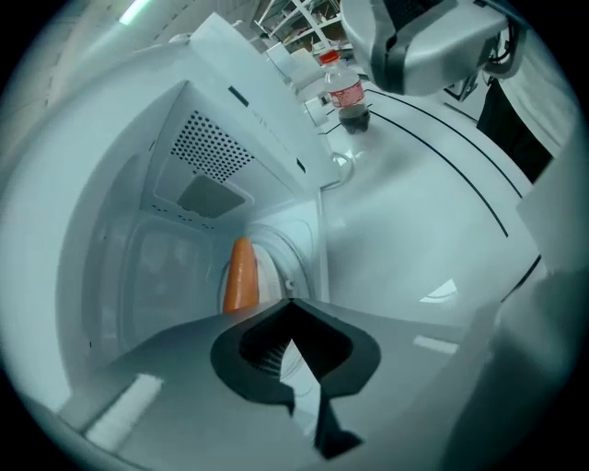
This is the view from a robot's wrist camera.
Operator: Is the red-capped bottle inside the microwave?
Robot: No, the bottle is standing outside it.
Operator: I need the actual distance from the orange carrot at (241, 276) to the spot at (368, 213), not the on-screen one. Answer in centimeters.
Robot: ~18.5 centimetres.
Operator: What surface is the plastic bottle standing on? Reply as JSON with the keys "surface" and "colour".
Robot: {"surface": "tabletop", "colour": "white"}
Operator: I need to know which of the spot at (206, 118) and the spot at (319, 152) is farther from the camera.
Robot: The spot at (319, 152).
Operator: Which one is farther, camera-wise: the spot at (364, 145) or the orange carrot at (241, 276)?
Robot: The spot at (364, 145).
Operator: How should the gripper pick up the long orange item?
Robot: Grip it gently around its sides.
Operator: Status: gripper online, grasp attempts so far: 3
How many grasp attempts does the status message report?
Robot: 3 attempts
